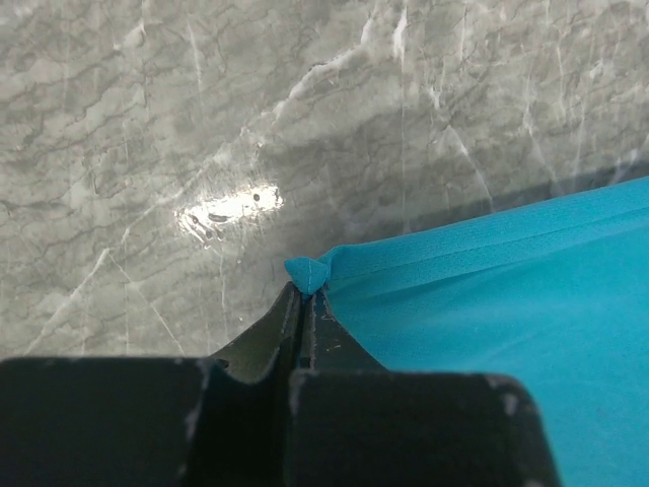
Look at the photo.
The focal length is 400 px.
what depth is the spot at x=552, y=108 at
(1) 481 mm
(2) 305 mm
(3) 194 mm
3
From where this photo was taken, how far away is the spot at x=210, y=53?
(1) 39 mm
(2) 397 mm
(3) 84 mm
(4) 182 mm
4
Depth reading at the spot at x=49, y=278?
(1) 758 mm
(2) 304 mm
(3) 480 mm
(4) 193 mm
4
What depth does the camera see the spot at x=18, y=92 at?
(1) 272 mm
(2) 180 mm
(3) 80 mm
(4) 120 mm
2
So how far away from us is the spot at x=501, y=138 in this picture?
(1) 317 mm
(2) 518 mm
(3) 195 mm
3
